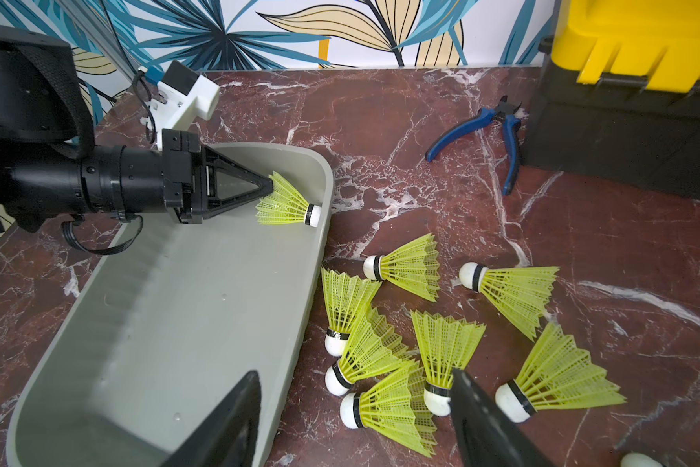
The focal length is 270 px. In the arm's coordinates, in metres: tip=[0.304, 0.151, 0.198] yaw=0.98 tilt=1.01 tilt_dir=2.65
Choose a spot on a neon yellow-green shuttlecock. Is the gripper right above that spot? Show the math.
Neon yellow-green shuttlecock: pixel (348, 292)
Going straight down, the gripper lands at: (383, 395)
Offset right in the image ≈ -0.029 m
Offset up in the image ≈ 0.079 m
Image right, in the arm's axes = (cos(yaw), sin(yaw)) = (cos(0.98), sin(0.98)) = (0.557, 0.830)
Image up, in the arm's axes = (-sin(yaw), cos(yaw)) = (-0.830, 0.557)
Move = offset right · image right + offset up · image up = -0.029 · (0.557, 0.830) + 0.079 · (-0.830, 0.557) = (-0.082, 0.020) m
Target = tip + move = (0.304, 0.151) + (-0.082, 0.020) = (0.222, 0.171) m
Distance to move = √((-0.082)² + 0.020²) = 0.084 m
Lined up (within 0.02 m)? 0.084 ≥ 0.02, so no
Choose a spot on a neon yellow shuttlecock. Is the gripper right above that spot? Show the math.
Neon yellow shuttlecock: pixel (557, 382)
Going straight down, the gripper lands at: (383, 395)
Offset right in the image ≈ 0.131 m
Offset up in the image ≈ 0.009 m
Image right, in the arm's axes = (cos(yaw), sin(yaw)) = (cos(0.98), sin(0.98)) = (0.557, 0.830)
Image up, in the arm's axes = (-sin(yaw), cos(yaw)) = (-0.830, 0.557)
Move = offset right · image right + offset up · image up = 0.131 · (0.557, 0.830) + 0.009 · (-0.830, 0.557) = (0.065, 0.114) m
Target = tip + move = (0.304, 0.151) + (0.065, 0.114) = (0.369, 0.265) m
Distance to move = √(0.065² + 0.114²) = 0.131 m
Lined up (within 0.02 m)? 0.131 ≥ 0.02, so no
